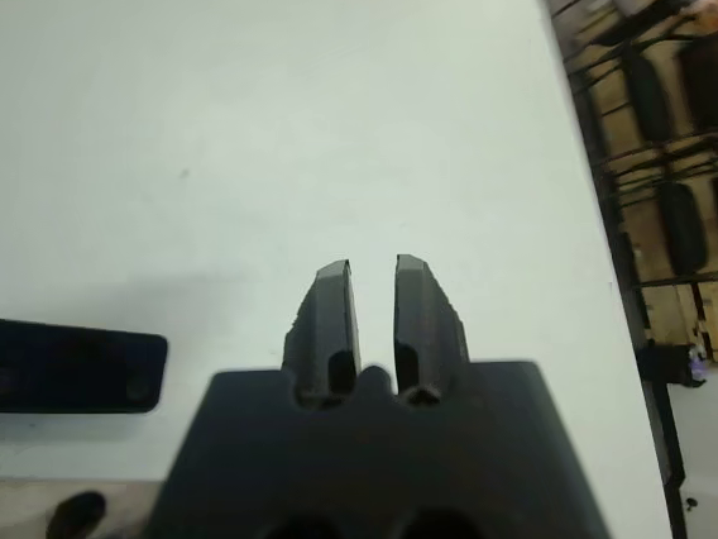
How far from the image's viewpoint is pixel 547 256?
331mm

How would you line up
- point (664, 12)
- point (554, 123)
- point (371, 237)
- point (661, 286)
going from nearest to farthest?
1. point (371, 237)
2. point (554, 123)
3. point (664, 12)
4. point (661, 286)

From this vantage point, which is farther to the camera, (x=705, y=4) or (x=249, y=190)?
(x=705, y=4)

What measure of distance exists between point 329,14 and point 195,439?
0.870 feet

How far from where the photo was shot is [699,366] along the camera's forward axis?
1854 millimetres

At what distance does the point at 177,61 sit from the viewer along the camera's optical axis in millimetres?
182

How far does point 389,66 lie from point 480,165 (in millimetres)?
102

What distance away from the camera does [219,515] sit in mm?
44

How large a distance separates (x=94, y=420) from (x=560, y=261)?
1.172ft

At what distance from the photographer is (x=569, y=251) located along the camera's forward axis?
0.36m

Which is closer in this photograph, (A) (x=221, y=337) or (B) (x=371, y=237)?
(A) (x=221, y=337)

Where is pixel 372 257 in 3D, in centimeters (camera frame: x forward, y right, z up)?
(22.3, 0.8, 0.7)

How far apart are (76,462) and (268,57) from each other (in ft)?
0.67

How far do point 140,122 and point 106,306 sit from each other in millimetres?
80

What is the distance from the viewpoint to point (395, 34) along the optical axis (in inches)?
10.85

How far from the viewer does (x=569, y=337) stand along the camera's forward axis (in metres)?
0.33

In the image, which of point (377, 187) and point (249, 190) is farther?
point (377, 187)

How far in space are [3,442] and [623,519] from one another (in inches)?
18.24

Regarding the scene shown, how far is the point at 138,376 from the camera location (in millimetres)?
145

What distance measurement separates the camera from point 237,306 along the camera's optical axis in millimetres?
174

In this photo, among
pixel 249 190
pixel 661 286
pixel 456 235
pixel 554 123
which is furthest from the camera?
pixel 661 286

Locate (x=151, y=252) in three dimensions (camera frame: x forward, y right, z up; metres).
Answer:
(0.159, -0.085, 0.007)

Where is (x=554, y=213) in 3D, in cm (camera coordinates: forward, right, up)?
(35.4, 18.9, 5.5)
